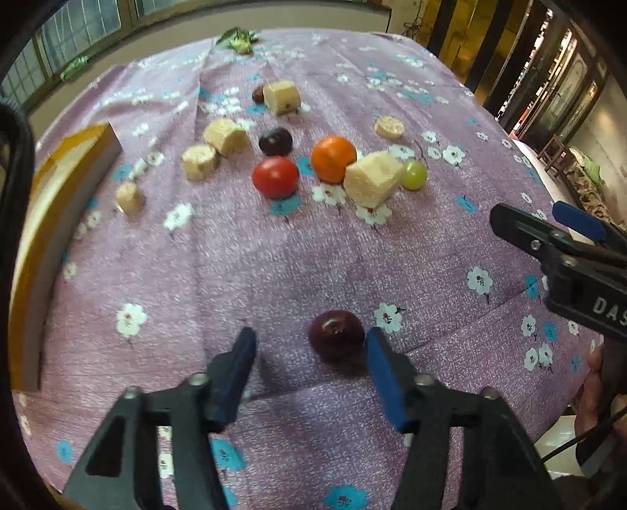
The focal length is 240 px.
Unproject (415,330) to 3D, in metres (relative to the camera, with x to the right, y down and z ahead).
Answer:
(0.064, 0.037, 0.133)

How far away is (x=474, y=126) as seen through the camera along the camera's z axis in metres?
0.241

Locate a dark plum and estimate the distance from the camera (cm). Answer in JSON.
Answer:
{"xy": [275, 141], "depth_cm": 16.6}

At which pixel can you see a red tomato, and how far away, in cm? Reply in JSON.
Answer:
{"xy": [275, 177], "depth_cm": 14.4}

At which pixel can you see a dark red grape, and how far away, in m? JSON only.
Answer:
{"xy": [336, 332], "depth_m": 0.111}

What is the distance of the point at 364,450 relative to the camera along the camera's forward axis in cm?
10.5

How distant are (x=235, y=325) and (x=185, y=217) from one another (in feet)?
0.287

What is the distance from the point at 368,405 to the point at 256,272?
0.331 feet

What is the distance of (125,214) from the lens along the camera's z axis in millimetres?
153

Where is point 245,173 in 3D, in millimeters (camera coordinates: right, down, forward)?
(-50, -76, 173)

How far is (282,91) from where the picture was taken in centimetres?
18.2

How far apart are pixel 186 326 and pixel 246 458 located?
0.084m

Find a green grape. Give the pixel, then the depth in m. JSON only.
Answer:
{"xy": [414, 175], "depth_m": 0.162}

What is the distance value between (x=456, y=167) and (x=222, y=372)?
0.841 ft

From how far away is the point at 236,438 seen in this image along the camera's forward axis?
0.104 meters

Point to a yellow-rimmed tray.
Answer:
(51, 220)

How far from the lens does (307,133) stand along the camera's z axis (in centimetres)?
19.6

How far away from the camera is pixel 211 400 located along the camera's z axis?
0.069 meters

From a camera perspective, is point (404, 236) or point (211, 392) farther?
point (404, 236)

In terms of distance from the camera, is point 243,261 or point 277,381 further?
point 243,261

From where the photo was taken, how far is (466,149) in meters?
0.212

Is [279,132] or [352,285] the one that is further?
[279,132]
